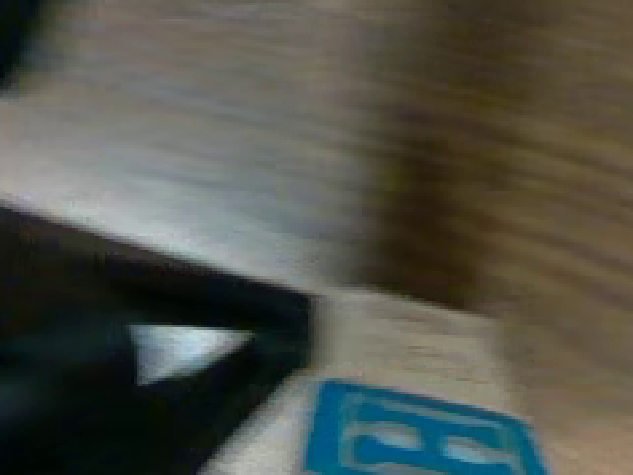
As far as I can tell, pixel (277, 275) is 7.8 inches from the camera.
The camera's distance to pixel (561, 352) comes out to 6.6 inches.
The camera's distance to pixel (12, 430) comes out to 3.3 inches.
Along the camera's viewing axis, pixel (159, 446) is 6.1 inches out.
Along the camera's viewing axis, pixel (561, 170) is 6.5 inches out.
